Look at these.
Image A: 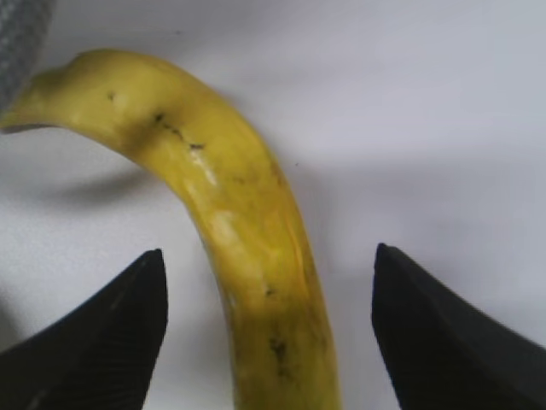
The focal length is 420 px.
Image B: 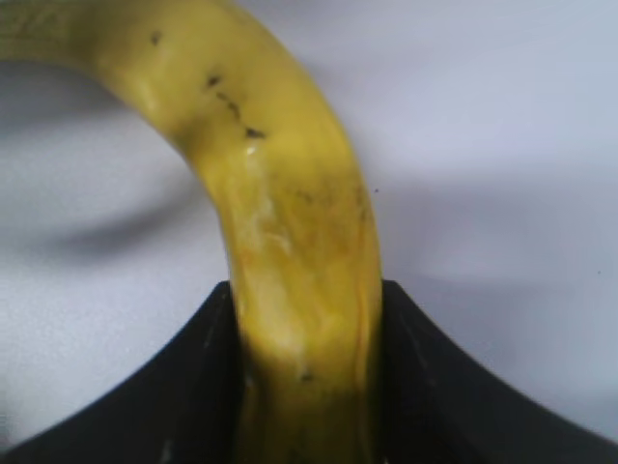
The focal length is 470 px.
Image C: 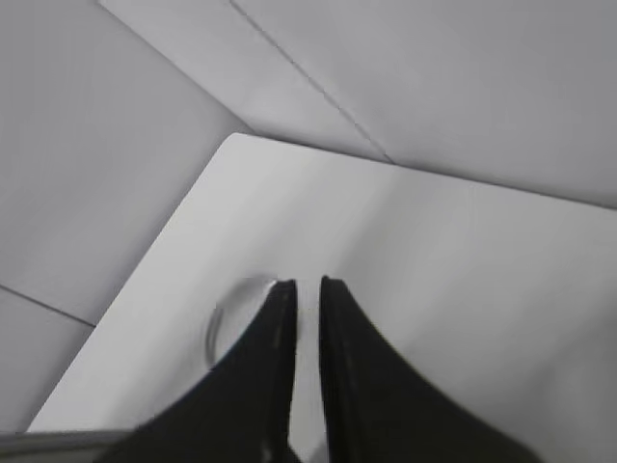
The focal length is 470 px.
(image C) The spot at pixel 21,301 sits 68 cm from the camera.
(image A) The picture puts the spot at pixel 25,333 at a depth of 15 cm.
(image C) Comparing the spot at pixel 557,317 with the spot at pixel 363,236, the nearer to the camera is the spot at pixel 557,317.
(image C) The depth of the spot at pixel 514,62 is 17 cm.
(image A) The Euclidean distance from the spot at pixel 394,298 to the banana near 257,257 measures 4 cm.
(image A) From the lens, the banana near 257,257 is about 13 cm away.
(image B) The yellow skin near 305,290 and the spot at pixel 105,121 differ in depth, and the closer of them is the yellow skin near 305,290.
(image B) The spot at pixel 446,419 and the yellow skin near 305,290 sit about 3 cm from each other.
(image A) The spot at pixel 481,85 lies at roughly 20 cm from the camera.
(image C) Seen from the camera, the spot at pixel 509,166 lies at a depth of 25 cm.
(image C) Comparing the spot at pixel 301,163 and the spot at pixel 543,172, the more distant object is the spot at pixel 301,163.
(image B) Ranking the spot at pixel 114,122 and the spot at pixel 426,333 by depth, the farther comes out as the spot at pixel 114,122.
